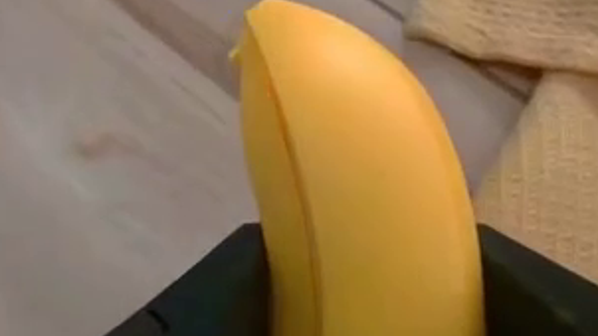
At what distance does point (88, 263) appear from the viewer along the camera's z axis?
0.514ft

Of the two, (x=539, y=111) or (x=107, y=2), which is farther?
(x=107, y=2)

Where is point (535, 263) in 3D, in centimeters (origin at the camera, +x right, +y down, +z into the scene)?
(3.4, 1.4, 9.2)

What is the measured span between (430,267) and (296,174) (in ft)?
0.069

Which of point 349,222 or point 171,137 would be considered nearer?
point 349,222

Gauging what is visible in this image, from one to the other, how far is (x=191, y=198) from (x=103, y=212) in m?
0.022

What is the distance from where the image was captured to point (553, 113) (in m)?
0.145

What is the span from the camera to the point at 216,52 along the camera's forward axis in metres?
0.172

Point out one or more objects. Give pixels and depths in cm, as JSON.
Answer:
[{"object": "yellow banana", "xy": [353, 244], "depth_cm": 8.2}]

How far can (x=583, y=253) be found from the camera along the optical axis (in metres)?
0.135

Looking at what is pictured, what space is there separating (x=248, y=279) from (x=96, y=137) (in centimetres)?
9.7

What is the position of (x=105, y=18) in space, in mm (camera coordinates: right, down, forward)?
(-54, -42, 179)

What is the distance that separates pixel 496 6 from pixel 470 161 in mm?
41

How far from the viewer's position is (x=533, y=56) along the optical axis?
0.149 metres

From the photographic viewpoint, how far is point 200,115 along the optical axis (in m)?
0.166

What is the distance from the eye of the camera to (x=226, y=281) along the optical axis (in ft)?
0.274

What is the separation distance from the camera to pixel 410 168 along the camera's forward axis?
0.085 m

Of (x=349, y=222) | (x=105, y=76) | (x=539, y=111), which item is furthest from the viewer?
(x=105, y=76)
